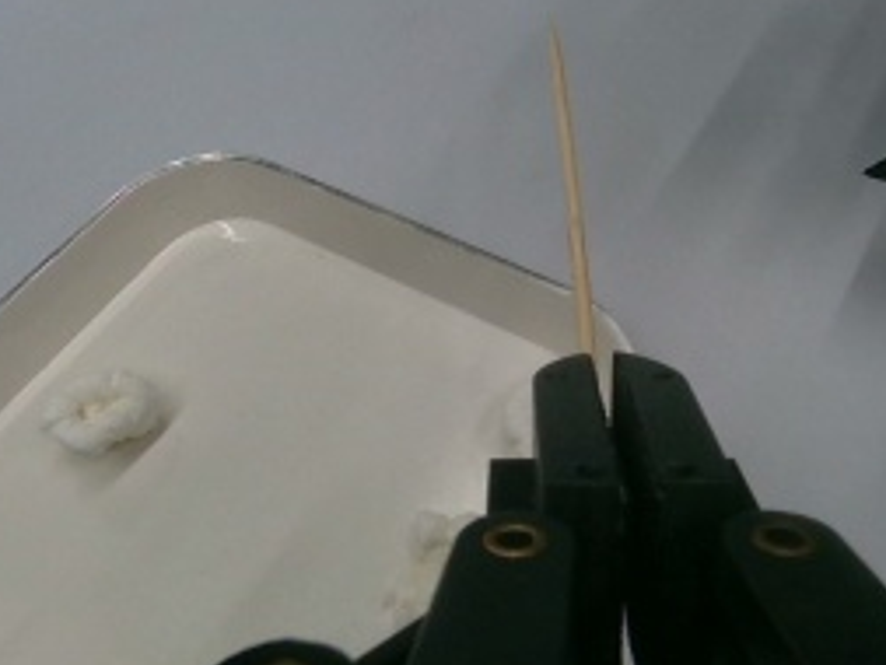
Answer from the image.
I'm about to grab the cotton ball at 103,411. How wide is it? 0.6 inches
